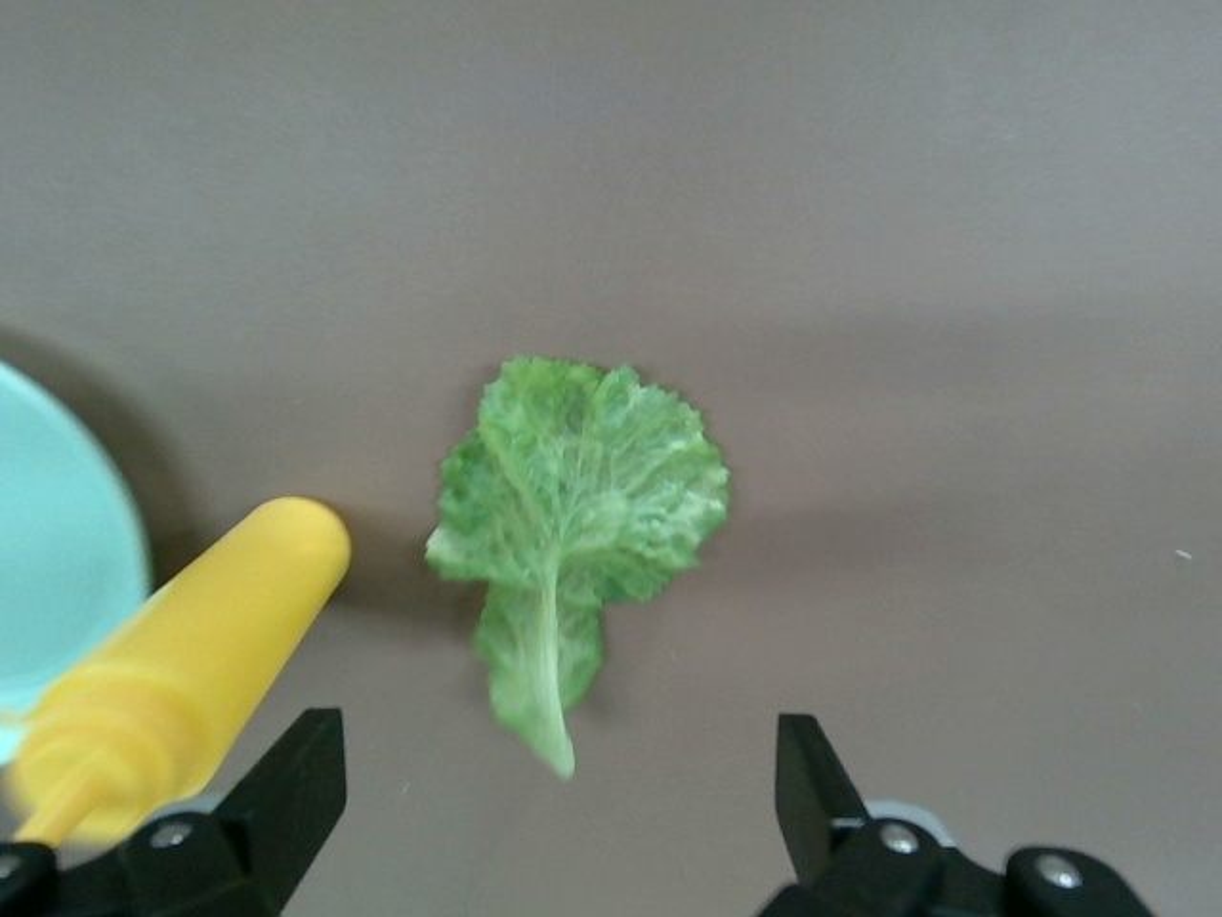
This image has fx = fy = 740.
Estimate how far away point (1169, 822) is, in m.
0.38
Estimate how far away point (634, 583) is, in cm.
32.7
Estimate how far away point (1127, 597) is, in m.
0.34
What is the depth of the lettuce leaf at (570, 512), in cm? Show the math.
Actual size ≈ 13.5 cm
Edge pixels: (483, 658), (645, 387)
Apparent size = √((645 - 483)² + (658 - 387)²) = 316 px
Distance from the camera = focal length × actual size / apparent size = 740 × 13.5 / 316 = 31.6 cm
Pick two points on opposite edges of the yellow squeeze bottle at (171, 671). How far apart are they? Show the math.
Actual size ≈ 4.4 cm
Edge pixels: (128, 622), (231, 740)
Apparent size = √((231 - 128)² + (740 - 622)²) = 157 px
